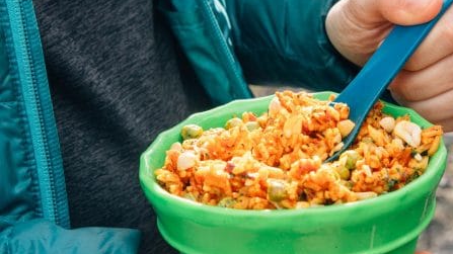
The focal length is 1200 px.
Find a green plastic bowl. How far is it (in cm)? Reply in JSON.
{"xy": [298, 232], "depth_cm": 51.3}
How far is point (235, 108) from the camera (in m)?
0.620
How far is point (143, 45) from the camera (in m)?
0.654
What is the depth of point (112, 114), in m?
0.636
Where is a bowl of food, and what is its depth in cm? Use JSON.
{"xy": [298, 194], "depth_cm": 53.0}
